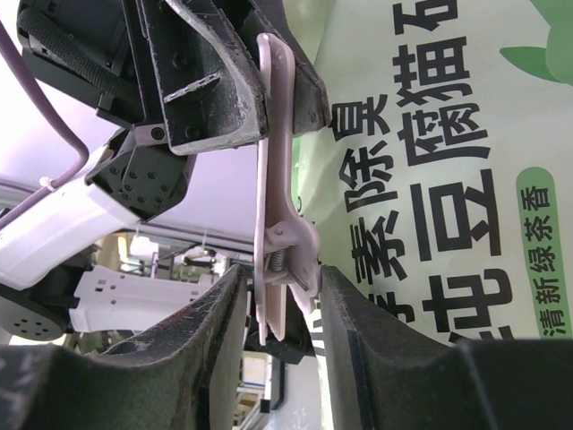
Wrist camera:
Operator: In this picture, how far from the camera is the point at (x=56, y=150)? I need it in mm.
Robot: Its depth is about 647 millimeters.
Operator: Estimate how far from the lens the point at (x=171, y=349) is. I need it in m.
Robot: The camera is 0.071 meters from the point at (x=171, y=349).
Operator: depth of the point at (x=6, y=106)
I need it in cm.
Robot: Roughly 58.5 centimeters from the viewpoint.
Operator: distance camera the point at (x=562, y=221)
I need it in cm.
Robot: Approximately 11.8 centimeters.
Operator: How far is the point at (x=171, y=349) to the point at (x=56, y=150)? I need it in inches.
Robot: Looks like 27.3 inches.
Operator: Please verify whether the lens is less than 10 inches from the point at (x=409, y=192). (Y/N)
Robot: Y
